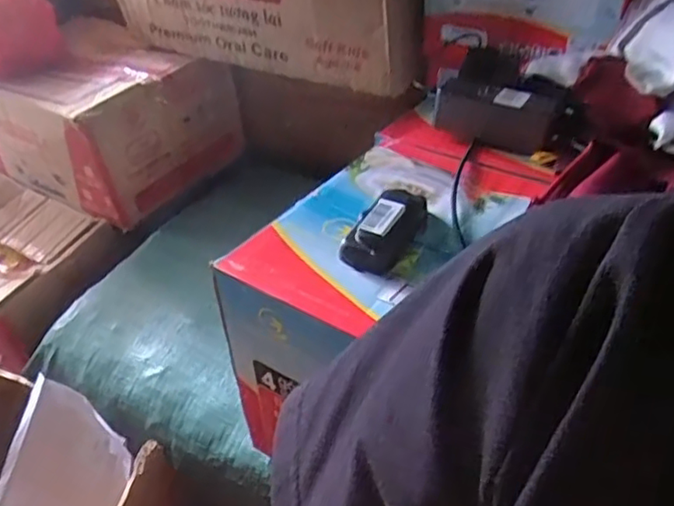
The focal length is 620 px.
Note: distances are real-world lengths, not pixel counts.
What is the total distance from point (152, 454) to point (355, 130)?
0.72m

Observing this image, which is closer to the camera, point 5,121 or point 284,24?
point 284,24

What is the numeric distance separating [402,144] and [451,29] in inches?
13.87

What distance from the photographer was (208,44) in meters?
1.20

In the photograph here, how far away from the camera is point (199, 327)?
2.956 ft

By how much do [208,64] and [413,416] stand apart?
1.11 m

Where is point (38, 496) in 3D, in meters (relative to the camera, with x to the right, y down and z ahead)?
(-0.423, 0.345, 0.869)

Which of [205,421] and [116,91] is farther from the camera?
[116,91]

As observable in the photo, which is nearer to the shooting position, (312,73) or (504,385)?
(504,385)

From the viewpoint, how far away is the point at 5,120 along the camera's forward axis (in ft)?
3.95

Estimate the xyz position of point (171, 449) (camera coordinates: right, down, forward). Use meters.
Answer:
(-0.215, 0.255, 0.802)

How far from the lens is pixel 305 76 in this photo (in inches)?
44.58

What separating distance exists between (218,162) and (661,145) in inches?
35.39

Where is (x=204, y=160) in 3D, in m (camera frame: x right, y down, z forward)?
(-0.276, -0.192, 1.290)

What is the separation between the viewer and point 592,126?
0.69m

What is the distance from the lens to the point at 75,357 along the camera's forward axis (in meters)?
0.92

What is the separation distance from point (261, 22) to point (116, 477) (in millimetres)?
779

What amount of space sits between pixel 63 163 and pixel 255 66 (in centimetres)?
40.5

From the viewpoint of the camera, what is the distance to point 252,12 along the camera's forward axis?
1.10m

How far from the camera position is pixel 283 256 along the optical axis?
1.874 feet

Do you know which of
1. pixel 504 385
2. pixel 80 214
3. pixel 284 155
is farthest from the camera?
pixel 284 155

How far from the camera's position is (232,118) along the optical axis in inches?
51.16

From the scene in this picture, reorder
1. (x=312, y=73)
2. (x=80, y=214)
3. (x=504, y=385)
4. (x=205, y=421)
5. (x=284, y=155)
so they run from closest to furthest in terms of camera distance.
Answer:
1. (x=504, y=385)
2. (x=205, y=421)
3. (x=312, y=73)
4. (x=80, y=214)
5. (x=284, y=155)
